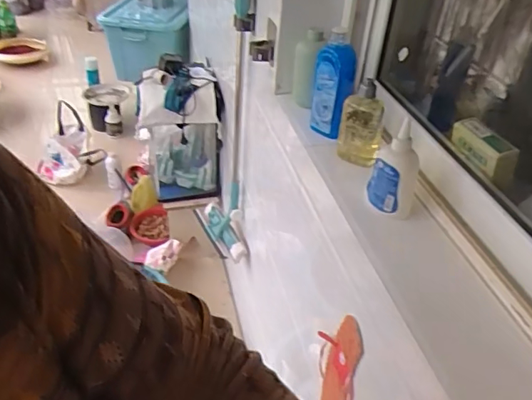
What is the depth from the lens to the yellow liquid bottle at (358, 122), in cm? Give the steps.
Edges: (370, 78), (355, 164)
Physical span across the view ≈ 14.3 cm
Span in pixels = √((370 − 355)² + (164 − 78)²) = 87 px
Focal length ≈ 510 px
Distance = focal length × physical span ÷ span in pixels = 510 × 14.3 ÷ 87 = 83.8 cm
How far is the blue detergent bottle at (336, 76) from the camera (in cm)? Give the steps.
Edges: (340, 27), (328, 138)
Physical span across the view ≈ 19.5 cm
Span in pixels = √((340 − 328)² + (138 − 27)²) = 112 px
Distance = focal length × physical span ÷ span in pixels = 510 × 19.5 ÷ 112 = 88.8 cm
